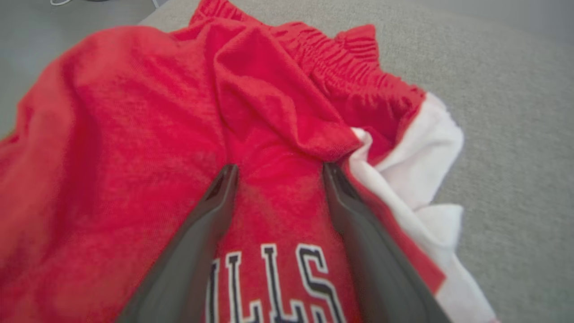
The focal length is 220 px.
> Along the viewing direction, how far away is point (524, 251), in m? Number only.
0.080
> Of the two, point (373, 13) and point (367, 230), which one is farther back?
point (373, 13)
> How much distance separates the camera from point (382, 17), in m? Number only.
0.152
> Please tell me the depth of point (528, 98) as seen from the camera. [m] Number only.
0.113
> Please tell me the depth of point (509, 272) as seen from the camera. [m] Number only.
0.077
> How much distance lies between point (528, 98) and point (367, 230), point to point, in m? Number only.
0.128
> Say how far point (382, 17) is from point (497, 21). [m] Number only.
0.087
